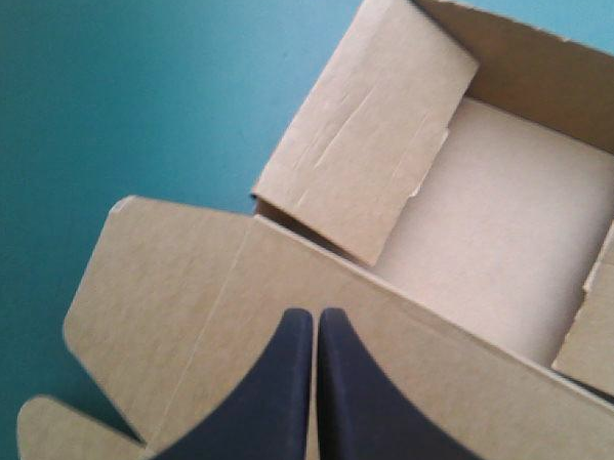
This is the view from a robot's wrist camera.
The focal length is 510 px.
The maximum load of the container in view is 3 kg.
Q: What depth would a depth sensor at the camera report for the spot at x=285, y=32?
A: Its depth is about 18.4 inches.
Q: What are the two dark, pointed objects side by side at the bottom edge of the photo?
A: They are the fingers of a gripper.
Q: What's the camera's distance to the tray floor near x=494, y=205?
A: Its depth is about 15.8 inches.
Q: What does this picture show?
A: An open, empty cardboard box with its flaps spread lies on a teal surface, with dark gripper fingers at the bottom edge.
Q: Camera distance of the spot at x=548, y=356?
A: Roughly 14.6 inches.
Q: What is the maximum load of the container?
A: 3 kg
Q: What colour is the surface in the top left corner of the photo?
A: It is teal.
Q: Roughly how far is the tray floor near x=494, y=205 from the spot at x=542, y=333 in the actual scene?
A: Roughly 4.0 inches in a straight line.
